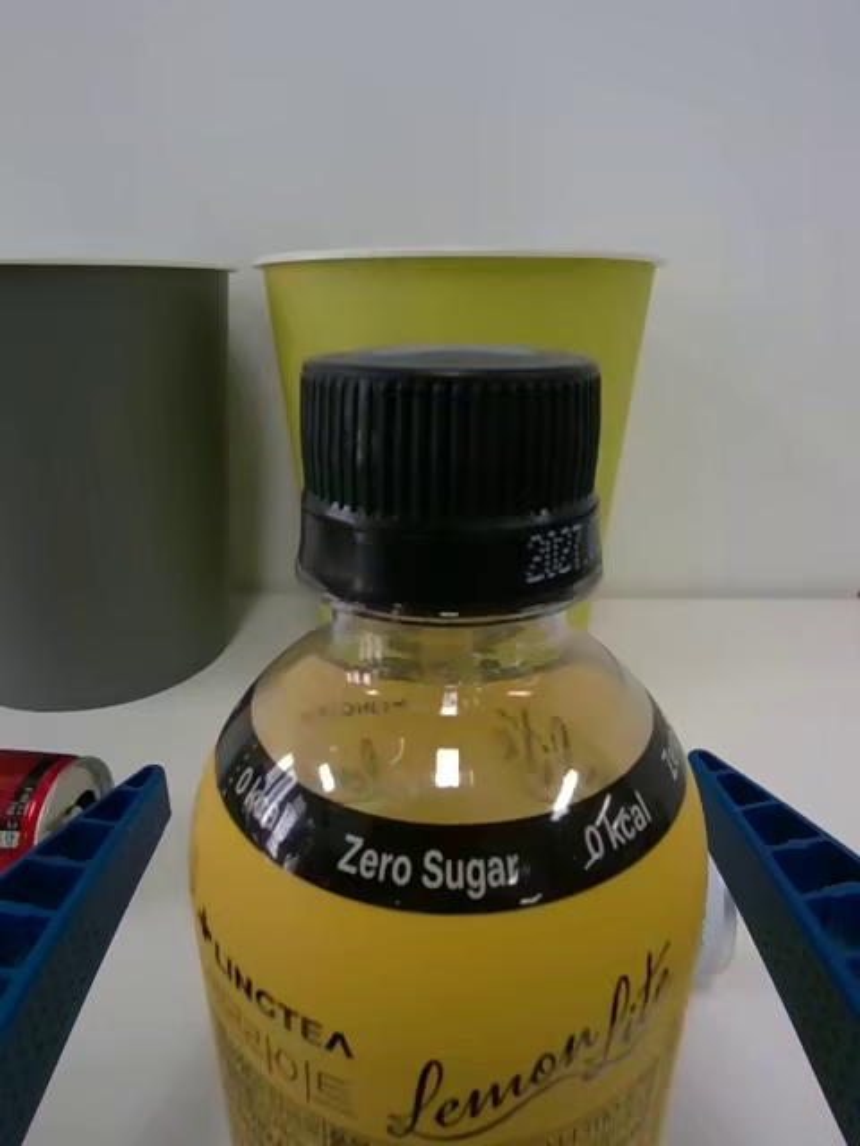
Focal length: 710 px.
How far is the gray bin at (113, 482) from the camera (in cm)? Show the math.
Real size ≈ 22.9 cm
Opposite edges: (119, 265), (119, 702)
Size in the image = 702 - 265 = 437 px
Distance from the camera = focal length × real size / size in the image = 710 × 22.9 / 437 = 37.2 cm
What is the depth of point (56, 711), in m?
0.387
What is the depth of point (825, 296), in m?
0.444
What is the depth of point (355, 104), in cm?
40.0
